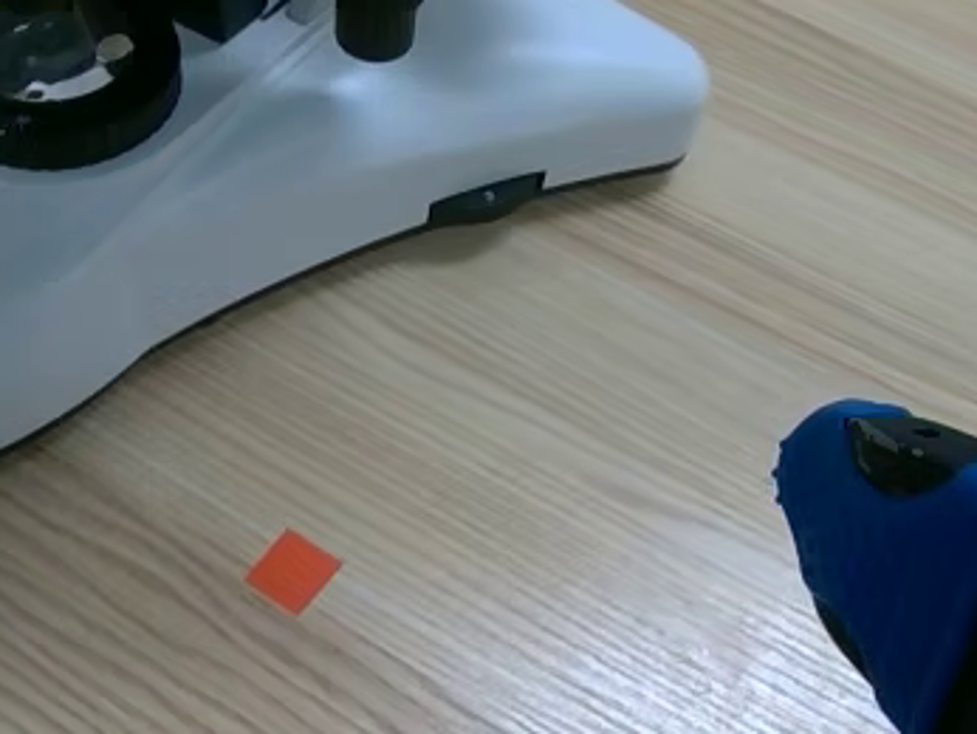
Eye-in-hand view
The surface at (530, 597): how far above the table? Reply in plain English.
The surface at (530, 597) is 0.0 centimetres above the table.
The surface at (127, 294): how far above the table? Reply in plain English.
The surface at (127, 294) is 4.5 centimetres above the table.
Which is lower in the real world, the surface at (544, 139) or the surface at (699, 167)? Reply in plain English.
Of the surface at (544, 139) and the surface at (699, 167), the surface at (699, 167) is lower.
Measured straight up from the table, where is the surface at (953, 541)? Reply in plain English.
Measured up from the table, the surface at (953, 541) is at 20.7 centimetres.
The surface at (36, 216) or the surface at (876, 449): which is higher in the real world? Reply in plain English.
Of the surface at (36, 216) and the surface at (876, 449), the surface at (876, 449) is higher.
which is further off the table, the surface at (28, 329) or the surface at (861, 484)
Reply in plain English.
Of the surface at (28, 329) and the surface at (861, 484), the surface at (861, 484) is higher.
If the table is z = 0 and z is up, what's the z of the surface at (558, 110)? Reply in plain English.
The surface at (558, 110) is 4.4 centimetres above the table.
